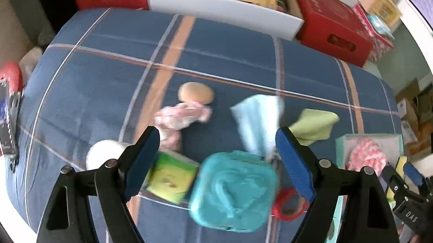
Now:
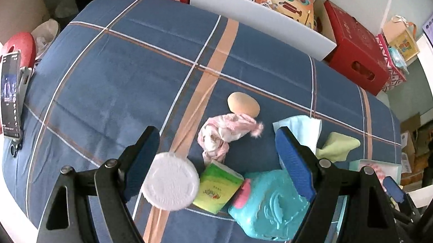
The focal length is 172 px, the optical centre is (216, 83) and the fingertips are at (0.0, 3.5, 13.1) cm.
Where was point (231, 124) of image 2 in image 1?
[176, 111]
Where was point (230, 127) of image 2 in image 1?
[175, 114]
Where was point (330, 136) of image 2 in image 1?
[302, 113]
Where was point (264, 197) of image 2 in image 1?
[207, 183]
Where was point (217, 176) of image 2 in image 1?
[169, 164]
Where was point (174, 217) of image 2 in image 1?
[143, 209]
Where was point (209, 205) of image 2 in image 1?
[169, 194]
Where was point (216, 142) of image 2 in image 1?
[166, 131]
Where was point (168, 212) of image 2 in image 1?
[137, 205]
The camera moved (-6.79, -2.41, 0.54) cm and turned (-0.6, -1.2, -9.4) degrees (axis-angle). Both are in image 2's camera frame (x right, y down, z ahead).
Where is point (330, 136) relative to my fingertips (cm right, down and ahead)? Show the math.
Match in image 1: (302, 113)
Lens distortion: too large to triangulate
Estimated depth ≈ 24.7 cm
Right of the camera ≈ 20.4 cm
Down from the camera ≈ 9.4 cm
Offset = (right, down, depth) - fingertips = (20.4, 9.4, 24.7) - (0.0, 3.5, 13.1) = (20.4, 5.9, 11.6) cm
Between the fingers? no
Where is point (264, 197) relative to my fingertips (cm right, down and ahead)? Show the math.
Match in image 1: (207, 183)
Lens distortion: too large to triangulate
Estimated depth ≈ 13.8 cm
Right of the camera ≈ 4.7 cm
Down from the camera ≈ 11.2 cm
Offset = (right, down, depth) - fingertips = (4.7, 11.2, 13.8) - (0.0, 3.5, 13.1) = (4.7, 7.7, 0.7) cm
Between the fingers? no
